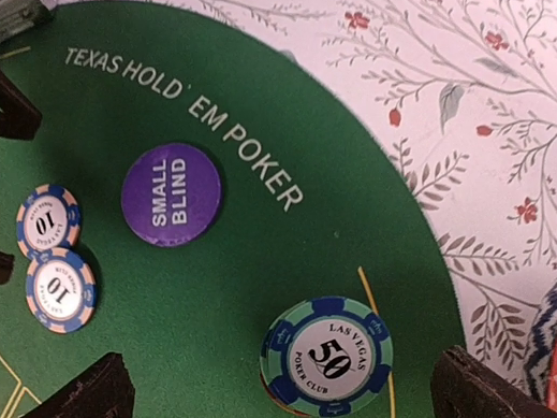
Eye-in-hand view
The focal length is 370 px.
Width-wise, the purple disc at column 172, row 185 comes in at 5 cm.
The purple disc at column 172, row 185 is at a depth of 16 cm.
